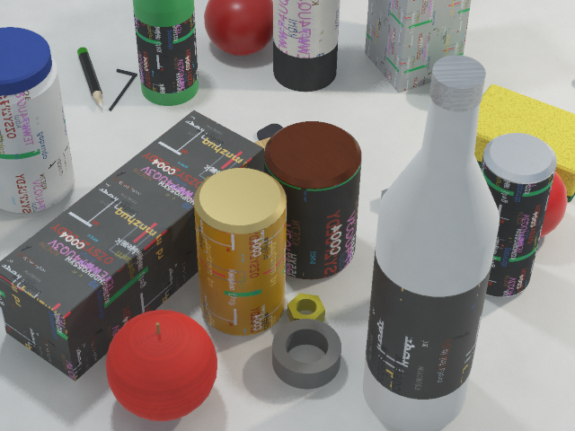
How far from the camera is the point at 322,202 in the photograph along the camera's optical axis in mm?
915

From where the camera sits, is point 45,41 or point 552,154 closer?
point 552,154

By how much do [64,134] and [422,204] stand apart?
1.238 feet

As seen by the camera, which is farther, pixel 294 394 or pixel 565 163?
pixel 565 163

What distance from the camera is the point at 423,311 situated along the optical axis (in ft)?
2.58

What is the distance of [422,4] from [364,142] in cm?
13.1

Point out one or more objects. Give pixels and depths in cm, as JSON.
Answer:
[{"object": "bottle", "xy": [432, 263], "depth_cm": 75.3}, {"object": "hex key", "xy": [125, 88], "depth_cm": 114.0}]

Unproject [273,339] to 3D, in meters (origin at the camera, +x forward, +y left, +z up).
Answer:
(0.915, 0.010, -0.093)

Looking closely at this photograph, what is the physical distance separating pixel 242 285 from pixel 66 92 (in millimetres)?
343

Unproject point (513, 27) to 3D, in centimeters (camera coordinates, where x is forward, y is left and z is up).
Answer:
(121.6, -22.4, 18.6)

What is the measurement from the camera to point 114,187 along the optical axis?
946mm

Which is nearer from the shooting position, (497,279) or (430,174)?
(430,174)

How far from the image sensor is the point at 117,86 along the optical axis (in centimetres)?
114.6

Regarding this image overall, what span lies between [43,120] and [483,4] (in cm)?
49.7

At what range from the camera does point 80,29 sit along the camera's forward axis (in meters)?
1.21

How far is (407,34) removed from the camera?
3.595 ft

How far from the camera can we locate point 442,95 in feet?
2.26

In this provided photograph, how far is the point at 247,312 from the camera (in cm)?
91.7
